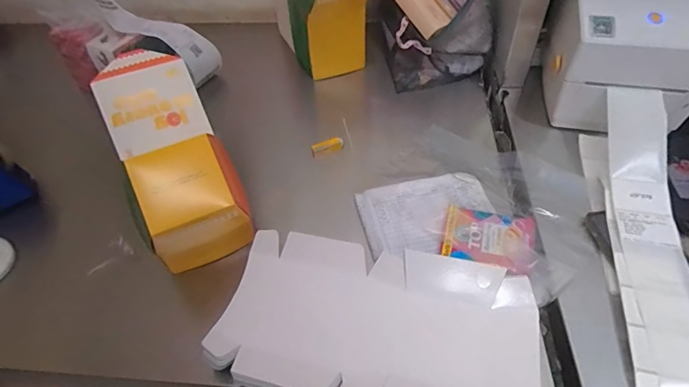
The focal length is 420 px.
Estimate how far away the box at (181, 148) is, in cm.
49.3
